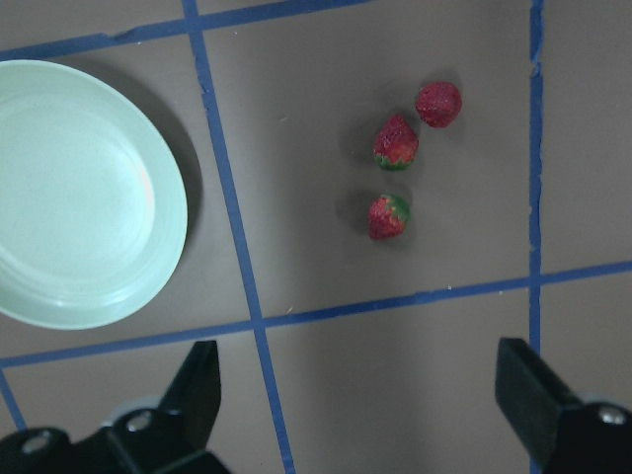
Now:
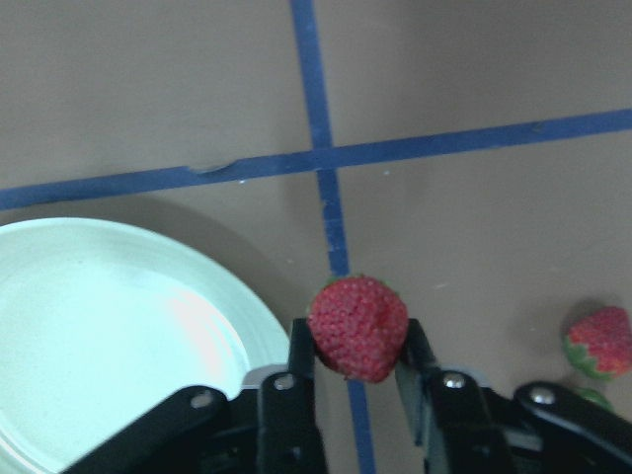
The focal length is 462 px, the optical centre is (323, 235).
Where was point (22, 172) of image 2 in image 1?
out of view
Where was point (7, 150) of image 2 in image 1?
out of view
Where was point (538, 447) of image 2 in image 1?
on the gripper
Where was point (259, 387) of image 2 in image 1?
on the gripper
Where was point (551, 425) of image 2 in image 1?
on the gripper
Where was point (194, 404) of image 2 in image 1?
on the gripper
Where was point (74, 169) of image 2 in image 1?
out of view
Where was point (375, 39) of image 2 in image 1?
out of view
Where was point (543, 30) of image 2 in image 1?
out of view
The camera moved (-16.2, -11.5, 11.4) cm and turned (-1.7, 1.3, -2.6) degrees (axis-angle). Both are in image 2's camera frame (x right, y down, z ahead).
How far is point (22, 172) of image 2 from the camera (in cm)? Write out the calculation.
In image 1: out of view, so can't triangulate
Depth ≈ 19.8 cm
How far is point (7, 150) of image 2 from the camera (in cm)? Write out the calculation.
In image 1: out of view, so can't triangulate
Depth ≈ 19.5 cm
